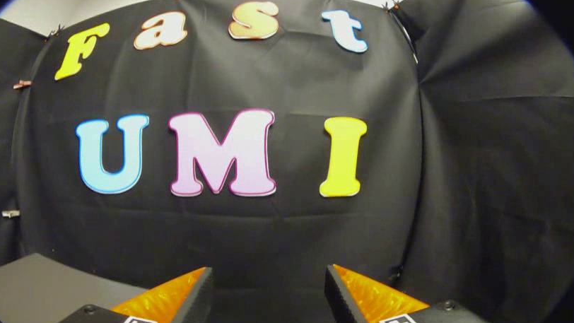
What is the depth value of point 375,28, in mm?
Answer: Approx. 835 millimetres.
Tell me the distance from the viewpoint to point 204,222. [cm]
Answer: Approx. 69.9 centimetres.
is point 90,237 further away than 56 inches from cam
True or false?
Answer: False.
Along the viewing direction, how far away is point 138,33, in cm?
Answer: Approx. 66.9 centimetres.
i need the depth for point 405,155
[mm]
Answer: Approx. 808 millimetres.
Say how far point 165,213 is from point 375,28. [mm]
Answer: Approx. 1222 millimetres.
